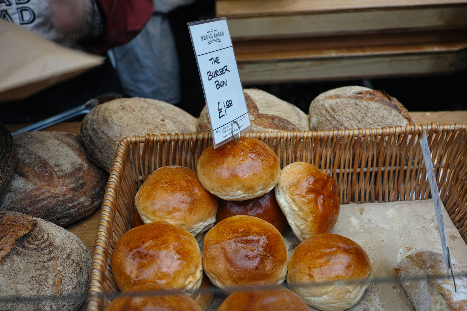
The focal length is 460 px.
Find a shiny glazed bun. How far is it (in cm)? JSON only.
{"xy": [263, 299], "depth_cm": 50.3}
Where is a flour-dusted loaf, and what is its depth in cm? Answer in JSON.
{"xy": [129, 125], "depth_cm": 83.5}
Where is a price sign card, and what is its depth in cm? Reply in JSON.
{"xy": [219, 79], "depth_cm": 63.8}
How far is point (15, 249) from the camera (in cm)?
60.4
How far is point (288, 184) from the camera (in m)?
0.686
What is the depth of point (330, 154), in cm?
77.4
